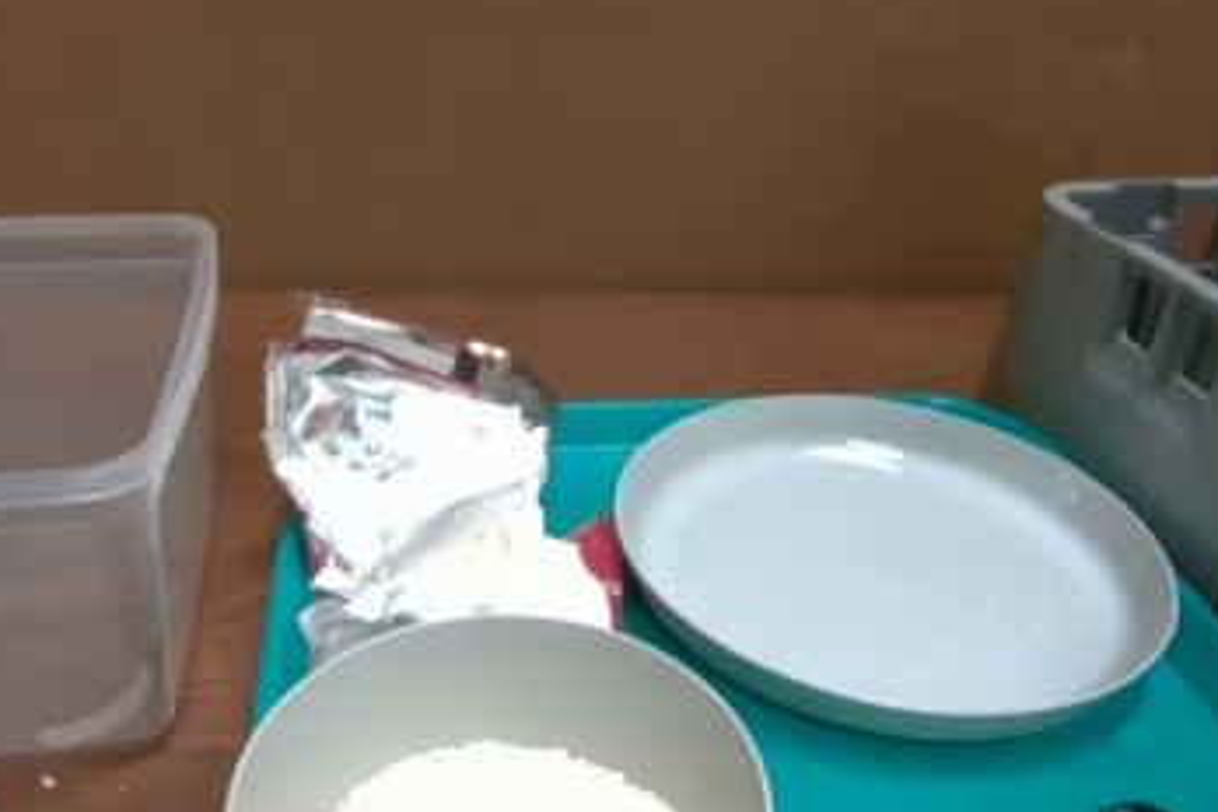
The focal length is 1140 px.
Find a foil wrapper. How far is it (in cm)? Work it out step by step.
Location: (411, 411)
Opposite edges: (290, 496), (548, 444)
Apparent size = √((548 − 290)² + (496 − 444)²) = 263 px
Actual size ≈ 8.7 cm
Distance from the camera = focal length × actual size / apparent size = 1140 × 8.7 / 263 = 37.7 cm
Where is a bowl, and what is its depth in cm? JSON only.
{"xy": [512, 680], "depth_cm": 30.3}
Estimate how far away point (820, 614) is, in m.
0.380
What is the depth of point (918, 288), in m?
0.637
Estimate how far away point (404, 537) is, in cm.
34.1
